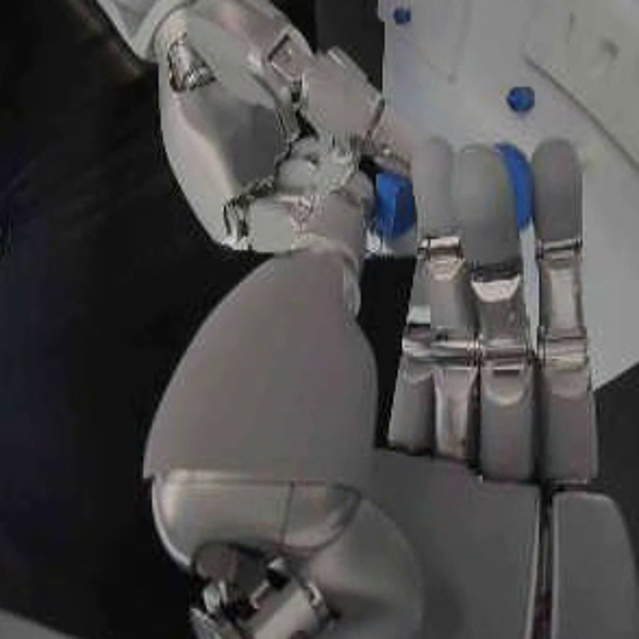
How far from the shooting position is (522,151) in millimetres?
159

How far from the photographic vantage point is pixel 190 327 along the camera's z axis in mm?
692

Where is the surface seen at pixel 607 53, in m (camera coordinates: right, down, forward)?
(0.135, -0.104, 0.070)

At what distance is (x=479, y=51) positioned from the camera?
15.8 cm

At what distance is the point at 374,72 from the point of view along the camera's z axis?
1.145 feet

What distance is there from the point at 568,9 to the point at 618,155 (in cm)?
7.2

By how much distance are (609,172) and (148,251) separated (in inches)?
37.95

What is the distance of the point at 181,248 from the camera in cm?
77.6

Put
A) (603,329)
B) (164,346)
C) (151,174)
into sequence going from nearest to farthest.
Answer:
(603,329) → (164,346) → (151,174)

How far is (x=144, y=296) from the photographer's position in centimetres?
74.2

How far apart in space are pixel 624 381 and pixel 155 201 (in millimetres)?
1092

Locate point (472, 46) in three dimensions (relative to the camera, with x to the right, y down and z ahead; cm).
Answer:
(11.0, -16.8, 16.3)

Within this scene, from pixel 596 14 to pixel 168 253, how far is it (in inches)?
35.70

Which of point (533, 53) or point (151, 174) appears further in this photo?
point (151, 174)

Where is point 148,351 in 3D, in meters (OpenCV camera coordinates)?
(-0.430, 0.069, 0.688)

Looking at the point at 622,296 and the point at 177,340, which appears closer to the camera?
the point at 622,296

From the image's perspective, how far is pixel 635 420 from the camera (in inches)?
4.76

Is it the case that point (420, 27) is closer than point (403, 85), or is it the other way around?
point (420, 27)

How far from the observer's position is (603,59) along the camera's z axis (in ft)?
0.243

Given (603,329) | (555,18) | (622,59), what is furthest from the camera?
(603,329)

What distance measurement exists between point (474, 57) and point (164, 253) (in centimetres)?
83.1

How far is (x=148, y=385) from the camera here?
2.159 ft

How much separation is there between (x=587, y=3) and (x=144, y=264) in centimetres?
95.5
